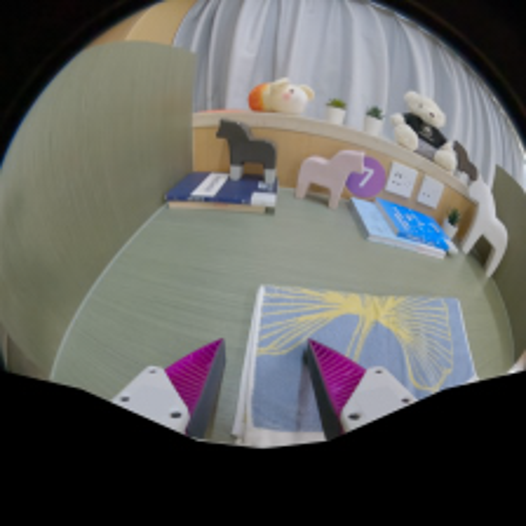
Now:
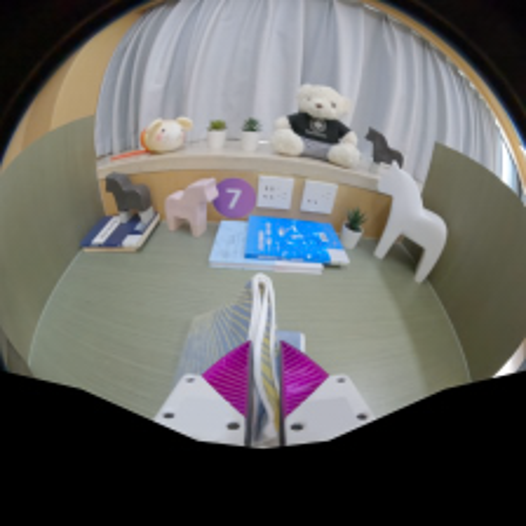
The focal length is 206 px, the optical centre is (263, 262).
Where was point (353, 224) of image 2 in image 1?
[452, 220]
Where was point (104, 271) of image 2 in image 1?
[224, 231]
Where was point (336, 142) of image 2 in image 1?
[439, 147]
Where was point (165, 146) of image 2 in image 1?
[291, 108]
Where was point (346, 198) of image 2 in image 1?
[446, 197]
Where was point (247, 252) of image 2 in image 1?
[398, 230]
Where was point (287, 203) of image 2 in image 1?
[409, 192]
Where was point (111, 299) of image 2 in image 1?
[258, 268]
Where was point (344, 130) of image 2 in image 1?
[444, 139]
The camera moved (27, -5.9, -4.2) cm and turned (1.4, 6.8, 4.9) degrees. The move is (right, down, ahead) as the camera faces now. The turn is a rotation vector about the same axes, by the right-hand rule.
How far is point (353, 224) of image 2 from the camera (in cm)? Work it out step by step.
Match in image 1: (452, 220)
Lens distortion: too large to triangulate
Depth ≈ 51.5 cm
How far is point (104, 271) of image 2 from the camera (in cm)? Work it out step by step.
Match in image 1: (224, 231)
Lens distortion: too large to triangulate
Depth ≈ 38.3 cm
